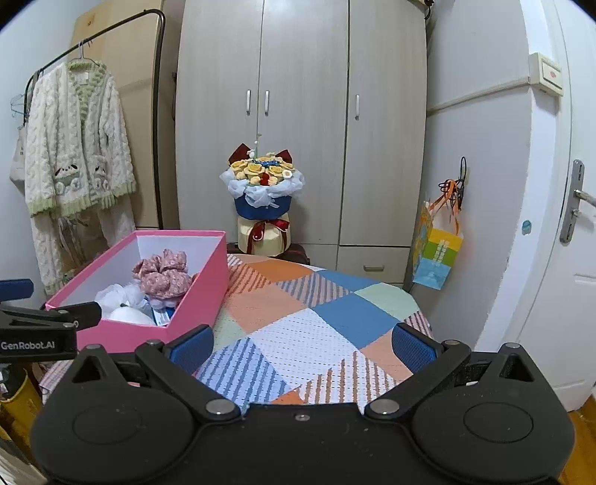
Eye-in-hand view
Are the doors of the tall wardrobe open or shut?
The doors of the tall wardrobe are shut.
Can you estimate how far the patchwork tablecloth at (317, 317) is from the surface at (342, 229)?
~76.8 centimetres
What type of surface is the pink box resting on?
The pink box is resting on a surface covered with a multicoloured patchwork-patterned cloth.
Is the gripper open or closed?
The gripper is open.
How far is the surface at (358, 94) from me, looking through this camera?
~94.2 centimetres
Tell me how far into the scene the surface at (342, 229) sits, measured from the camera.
~118.0 centimetres
